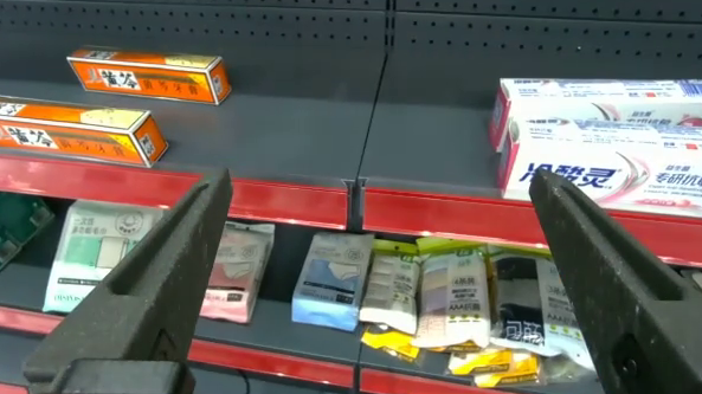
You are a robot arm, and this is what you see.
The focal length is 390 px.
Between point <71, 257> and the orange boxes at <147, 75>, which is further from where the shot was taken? Point <71, 257>
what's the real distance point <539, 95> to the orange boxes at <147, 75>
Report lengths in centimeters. About 43 cm
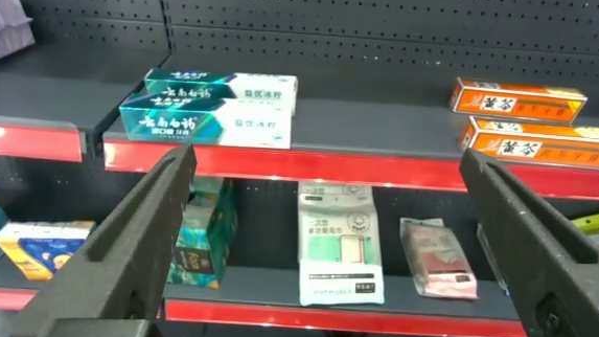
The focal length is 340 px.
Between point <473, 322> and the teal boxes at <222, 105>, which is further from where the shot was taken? Point <473, 322>
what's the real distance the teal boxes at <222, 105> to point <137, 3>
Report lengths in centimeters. About 35 cm
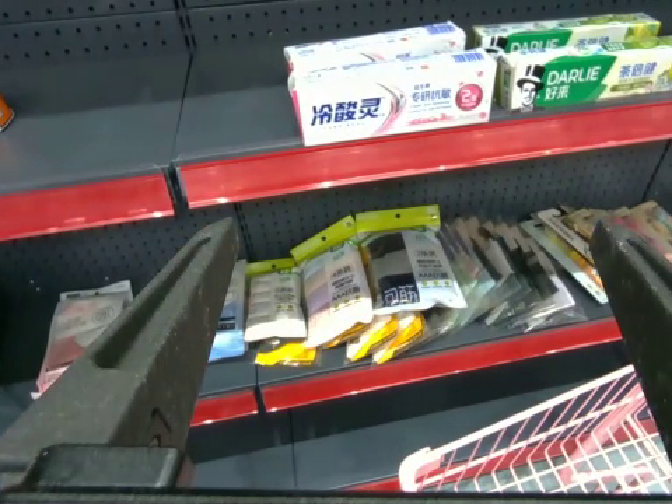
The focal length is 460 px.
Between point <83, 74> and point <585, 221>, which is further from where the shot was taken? Point <585, 221>
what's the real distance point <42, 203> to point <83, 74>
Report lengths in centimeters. About 26 cm
